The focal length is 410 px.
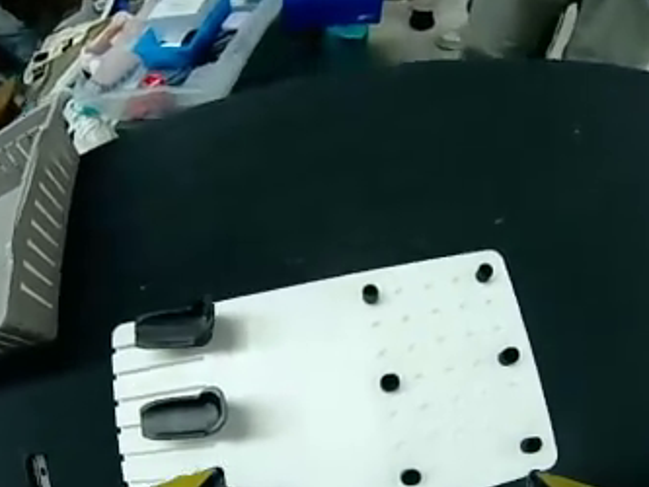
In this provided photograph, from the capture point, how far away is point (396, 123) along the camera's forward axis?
1.185 ft

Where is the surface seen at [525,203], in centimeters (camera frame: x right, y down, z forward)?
(16.1, -3.8, 30.8)

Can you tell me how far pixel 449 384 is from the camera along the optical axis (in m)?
0.24

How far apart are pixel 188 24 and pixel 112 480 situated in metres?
0.66

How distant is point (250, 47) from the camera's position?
25.08 inches

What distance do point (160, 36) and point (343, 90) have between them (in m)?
0.45

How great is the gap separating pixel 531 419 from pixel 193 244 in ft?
0.93

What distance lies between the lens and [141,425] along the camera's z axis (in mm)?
227

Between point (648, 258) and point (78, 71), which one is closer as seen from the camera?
point (648, 258)

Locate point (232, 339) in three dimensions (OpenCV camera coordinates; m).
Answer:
(-0.064, 0.064, 0.272)

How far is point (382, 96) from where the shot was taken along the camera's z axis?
38.1 cm

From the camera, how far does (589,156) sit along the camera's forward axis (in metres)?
0.33

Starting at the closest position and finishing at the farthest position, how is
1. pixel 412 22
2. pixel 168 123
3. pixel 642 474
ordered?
pixel 642 474
pixel 168 123
pixel 412 22

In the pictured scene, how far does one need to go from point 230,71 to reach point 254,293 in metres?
0.44

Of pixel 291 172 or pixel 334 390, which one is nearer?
pixel 334 390

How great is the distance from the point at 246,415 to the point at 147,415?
0.218 ft

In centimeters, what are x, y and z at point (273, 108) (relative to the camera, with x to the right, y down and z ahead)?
(-5.1, -13.4, 38.9)

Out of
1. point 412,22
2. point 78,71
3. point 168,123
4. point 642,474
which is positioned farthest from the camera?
point 412,22

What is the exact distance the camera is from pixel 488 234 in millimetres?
298

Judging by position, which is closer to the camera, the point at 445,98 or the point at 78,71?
the point at 445,98

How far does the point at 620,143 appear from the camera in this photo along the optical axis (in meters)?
0.34

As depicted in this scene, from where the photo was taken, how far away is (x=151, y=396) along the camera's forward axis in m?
0.26

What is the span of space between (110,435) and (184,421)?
0.09m
